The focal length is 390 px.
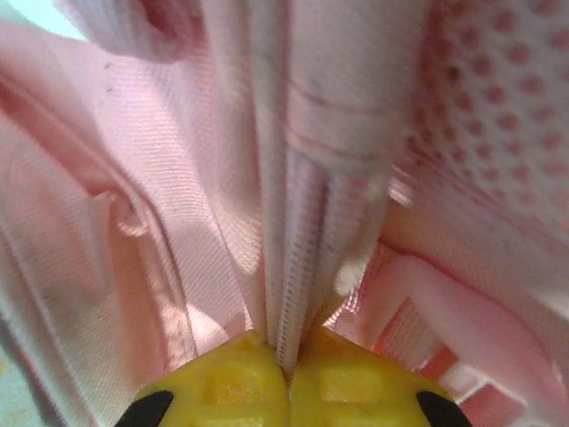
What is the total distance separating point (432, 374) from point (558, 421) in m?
0.028

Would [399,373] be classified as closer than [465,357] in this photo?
Yes

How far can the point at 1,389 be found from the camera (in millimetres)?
528

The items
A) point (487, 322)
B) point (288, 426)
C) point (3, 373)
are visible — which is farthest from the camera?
point (3, 373)

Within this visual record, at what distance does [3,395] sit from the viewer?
52.9cm

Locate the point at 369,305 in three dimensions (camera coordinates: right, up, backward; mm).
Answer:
(23, -25, -105)

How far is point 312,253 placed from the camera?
0.073 meters

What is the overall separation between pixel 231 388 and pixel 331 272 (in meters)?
0.027

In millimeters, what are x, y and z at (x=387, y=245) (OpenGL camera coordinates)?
(25, -8, -97)

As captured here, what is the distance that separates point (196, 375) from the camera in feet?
0.230

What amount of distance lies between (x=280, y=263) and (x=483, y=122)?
0.044 m

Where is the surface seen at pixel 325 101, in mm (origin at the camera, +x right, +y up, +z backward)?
(6, 18, -62)

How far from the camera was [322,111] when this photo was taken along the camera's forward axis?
0.062 meters

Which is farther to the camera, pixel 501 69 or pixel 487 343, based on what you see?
pixel 487 343

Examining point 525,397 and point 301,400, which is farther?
point 525,397

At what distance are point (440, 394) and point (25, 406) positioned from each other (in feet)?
2.124

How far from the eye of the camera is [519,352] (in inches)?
3.47

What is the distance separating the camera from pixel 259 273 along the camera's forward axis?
0.084 m

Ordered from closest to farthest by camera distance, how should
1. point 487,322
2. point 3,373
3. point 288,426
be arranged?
point 288,426
point 487,322
point 3,373

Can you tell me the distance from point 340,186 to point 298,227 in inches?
0.42

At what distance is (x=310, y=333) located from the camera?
0.271 feet

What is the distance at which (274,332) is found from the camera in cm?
8.4
